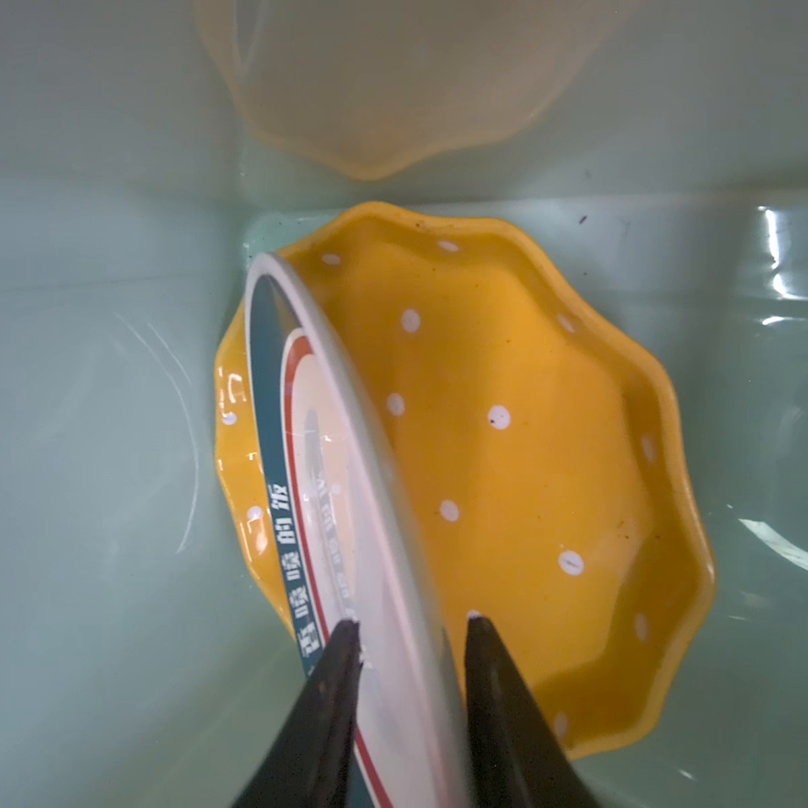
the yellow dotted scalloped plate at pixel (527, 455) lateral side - right
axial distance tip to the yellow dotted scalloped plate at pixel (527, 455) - 6 centimetres
